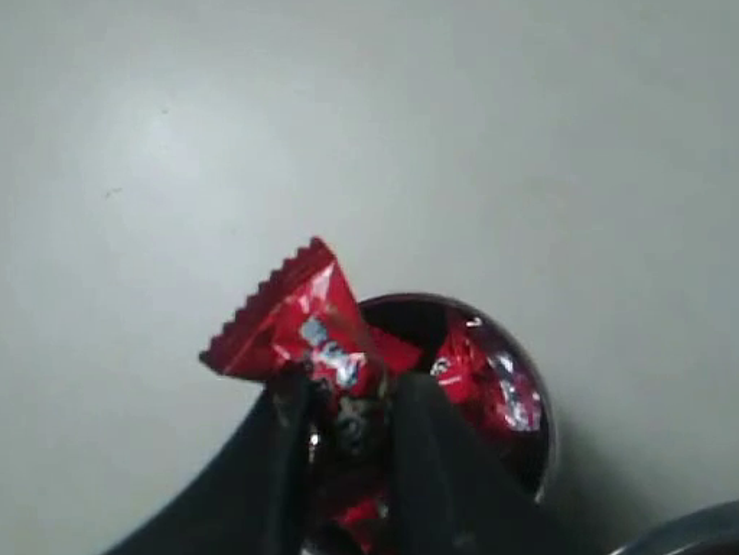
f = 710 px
- Judging from the image, how far is the red candy seen at column 285, row 317 from the spot at column 234, row 460?
[a] 3 centimeters
[b] 6 centimeters
- a
- How long would a straight line from the spot at column 458, row 220 to the spot at column 485, row 508 be?
[a] 30 centimeters
[b] 48 centimeters
[c] 19 centimeters
[d] 76 centimeters
- c
- Does the red candy seen at column 285, row 317 appear deeper in the image than the spot at column 458, row 220?
[a] No
[b] Yes
- a
- What depth does the camera see the spot at column 166, row 551 at?
[a] 4 centimeters
[b] 7 centimeters
- b
- If you stretched a string from the spot at column 643, row 547 straight to the spot at column 166, row 551, how long would it be?
[a] 15 centimeters
[b] 24 centimeters
- a
- Need depth of the spot at column 643, row 547 from the camera.
[a] 9 centimeters
[b] 73 centimeters
[c] 18 centimeters
[d] 37 centimeters
- c
- What depth does the camera see the spot at column 234, row 460 at?
[a] 9 centimeters
[b] 16 centimeters
- a
